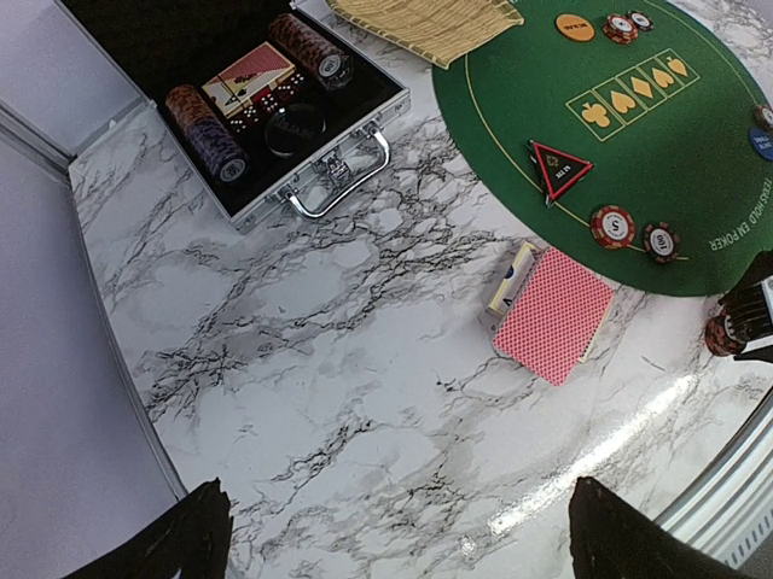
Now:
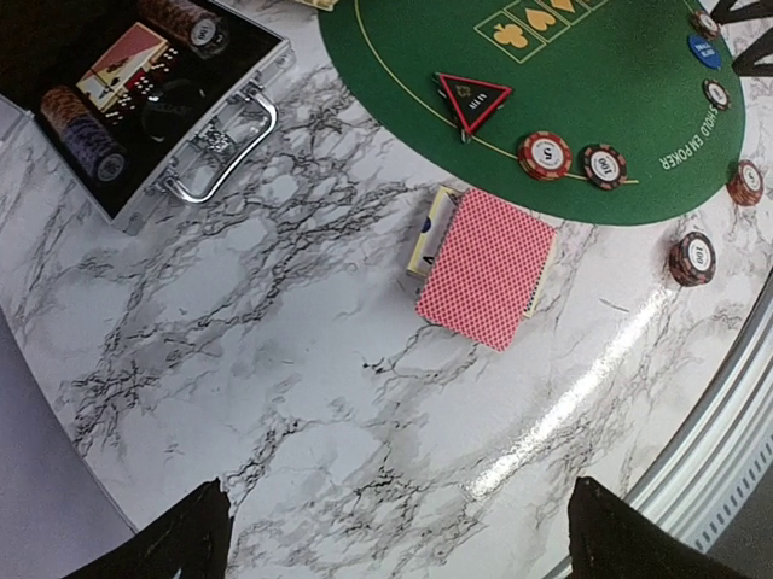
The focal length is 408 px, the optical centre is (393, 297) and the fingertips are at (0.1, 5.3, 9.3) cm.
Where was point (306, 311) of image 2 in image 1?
[395, 329]
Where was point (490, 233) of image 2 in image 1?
[562, 287]
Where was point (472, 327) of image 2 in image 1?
[536, 363]
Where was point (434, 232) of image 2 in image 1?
[515, 279]
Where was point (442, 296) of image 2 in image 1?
[516, 333]
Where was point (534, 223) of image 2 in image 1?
[598, 284]
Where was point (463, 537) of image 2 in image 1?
[493, 547]
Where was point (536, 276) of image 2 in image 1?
[593, 329]
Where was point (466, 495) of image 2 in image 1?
[504, 509]
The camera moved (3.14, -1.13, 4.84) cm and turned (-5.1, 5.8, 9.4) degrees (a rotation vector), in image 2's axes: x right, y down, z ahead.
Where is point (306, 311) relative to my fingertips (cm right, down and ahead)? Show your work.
In image 1: (395, 329)
Lens distortion: small
Corrected for the turn = (395, 329) rotated by (5.1, -5.8, -9.4) degrees = (356, 295)
Disparity in x = 356 - 306 = 50 px
Pixels from centre = 356 - 393 = -37 px
Depth = (focal length * move right - pixels from centre * move ahead) / disparity = (408 * 3.14 - (-37) * 4.84) / 50 = (1281.12 - (-179.08)) / 50 = 1460.2 / 50 = 29.2 cm
Right of the camera ~ -6.4 cm
Down from the camera ~ 1.0 cm
From the fingertips = (right, down, depth) - fingertips = (-6.4, 1.0, 29.2) - (0.1, 5.3, 9.3) = (-6.5, -4.3, 19.9) cm
Is that point where the fingertips would close? no
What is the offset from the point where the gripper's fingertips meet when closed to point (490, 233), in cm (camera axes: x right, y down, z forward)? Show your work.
In image 1: (562, 287)
Lens distortion: too large to triangulate
Depth by eye ~ 25.3 cm
Right of the camera ~ 6.2 cm
Down from the camera ~ -4.1 cm
From the fingertips = (right, down, depth) - fingertips = (6.2, -4.1, 25.3) - (0.1, 5.3, 9.3) = (6.1, -9.4, 16.0) cm
Is that point where the fingertips would close? no
